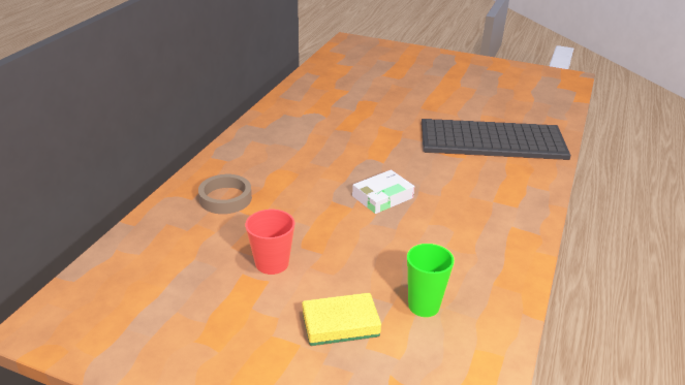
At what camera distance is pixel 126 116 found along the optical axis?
1.300 m

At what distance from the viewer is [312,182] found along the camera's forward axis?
124.8 cm

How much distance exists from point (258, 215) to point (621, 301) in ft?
5.841

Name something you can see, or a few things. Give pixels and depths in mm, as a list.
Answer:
- cup [271,249]: 982 mm
- box [382,191]: 1178 mm
- sponge [341,319]: 907 mm

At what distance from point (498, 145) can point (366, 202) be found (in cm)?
35.2

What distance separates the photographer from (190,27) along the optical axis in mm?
1442

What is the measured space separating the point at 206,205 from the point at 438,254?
0.445 m

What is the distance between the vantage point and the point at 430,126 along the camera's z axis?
1.412 metres

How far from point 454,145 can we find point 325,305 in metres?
0.555

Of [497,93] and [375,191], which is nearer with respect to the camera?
[375,191]

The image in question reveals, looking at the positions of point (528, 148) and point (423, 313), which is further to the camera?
point (528, 148)

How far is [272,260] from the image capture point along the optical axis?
1.000 m

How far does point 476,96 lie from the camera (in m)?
1.581

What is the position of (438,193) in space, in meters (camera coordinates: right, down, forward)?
(0.183, 0.002, 1.226)

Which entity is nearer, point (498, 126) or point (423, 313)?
point (423, 313)

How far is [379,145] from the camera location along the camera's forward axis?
1.373 m

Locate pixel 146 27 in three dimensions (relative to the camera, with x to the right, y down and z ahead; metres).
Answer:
(-0.396, -0.333, 1.296)

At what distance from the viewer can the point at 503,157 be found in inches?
52.87
